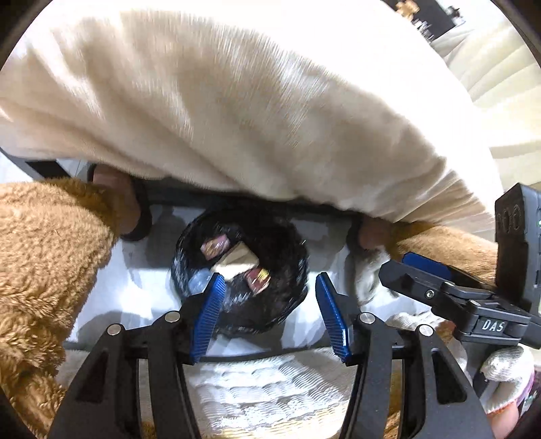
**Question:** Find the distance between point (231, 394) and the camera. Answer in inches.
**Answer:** about 9 inches

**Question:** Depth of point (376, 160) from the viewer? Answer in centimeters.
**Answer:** about 15 centimeters

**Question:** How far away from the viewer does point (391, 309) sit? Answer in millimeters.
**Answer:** about 639 millimeters

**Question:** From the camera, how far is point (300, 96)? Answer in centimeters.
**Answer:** about 9 centimeters

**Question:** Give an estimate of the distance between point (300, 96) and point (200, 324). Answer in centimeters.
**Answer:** about 12 centimeters

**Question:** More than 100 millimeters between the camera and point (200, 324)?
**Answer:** no

